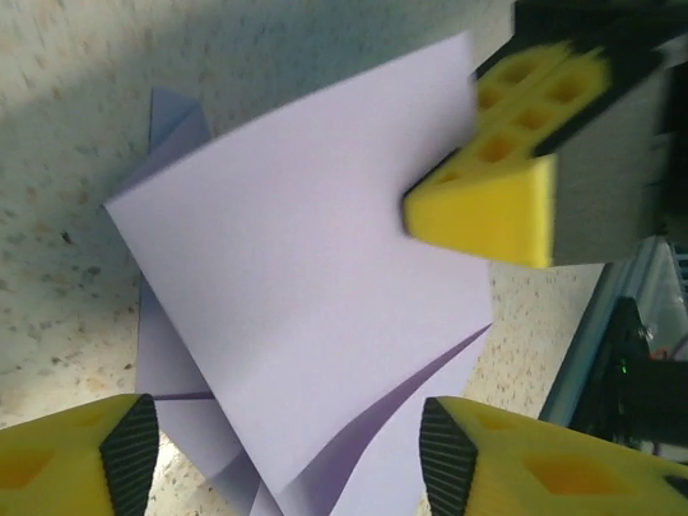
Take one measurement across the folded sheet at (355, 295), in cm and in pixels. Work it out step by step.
True size ≈ 11.6 cm
Endpoints: (139, 313), (489, 284)
Apparent size = √((489 − 139)² + (313 − 284)²) = 351 px
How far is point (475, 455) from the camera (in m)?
0.071
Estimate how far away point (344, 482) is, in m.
0.154
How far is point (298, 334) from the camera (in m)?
0.134
